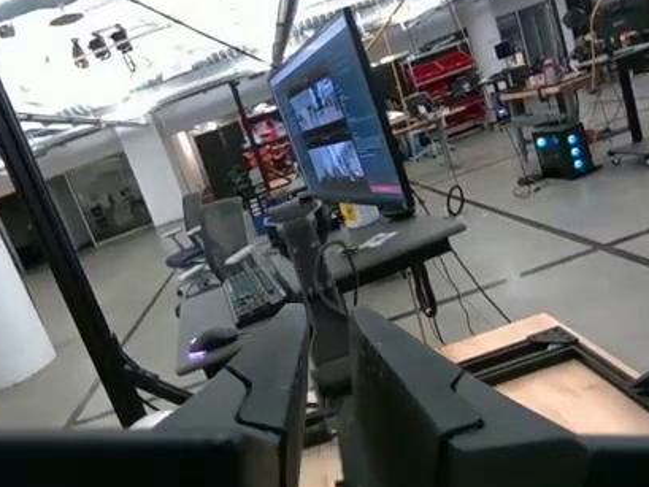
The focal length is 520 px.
| depth gap pixel 322,72 vs pixel 578,484 (meters) | 1.20 |
| depth gap pixel 575,161 vs pixel 7,278 (meters) | 0.68 |
| depth gap pixel 467,141 vs pixel 619,67 (meters) | 1.88 |
| pixel 2,322 depth (meters) | 4.08 |
